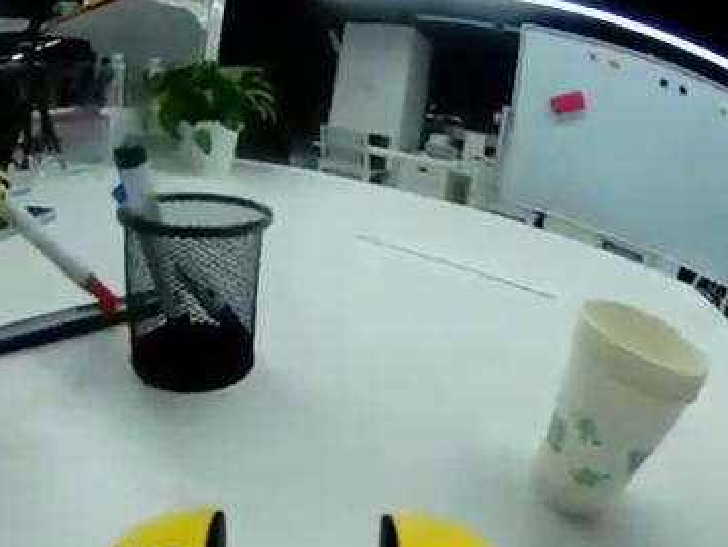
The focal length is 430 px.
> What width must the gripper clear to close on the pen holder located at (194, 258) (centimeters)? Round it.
7 cm
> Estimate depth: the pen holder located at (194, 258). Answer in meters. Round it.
0.21 m
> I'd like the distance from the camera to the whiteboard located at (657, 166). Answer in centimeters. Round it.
89 cm
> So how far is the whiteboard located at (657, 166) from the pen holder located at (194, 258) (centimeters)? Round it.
134 cm
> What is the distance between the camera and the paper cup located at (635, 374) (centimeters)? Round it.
13 cm
